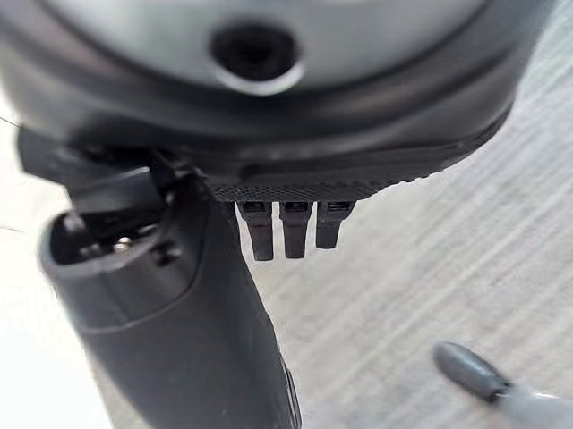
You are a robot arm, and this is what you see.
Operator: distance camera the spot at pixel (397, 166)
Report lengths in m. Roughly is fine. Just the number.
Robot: 0.07
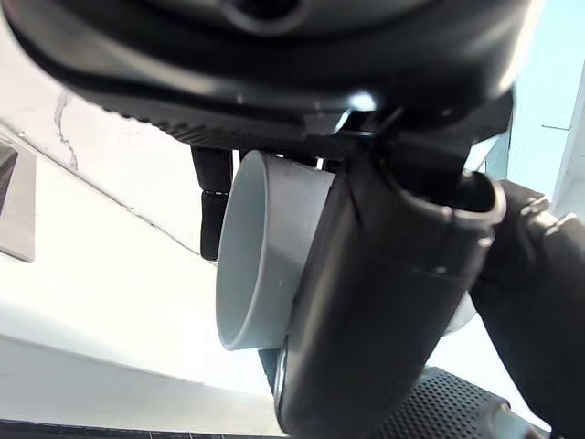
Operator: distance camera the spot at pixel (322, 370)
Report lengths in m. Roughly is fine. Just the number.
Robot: 0.07
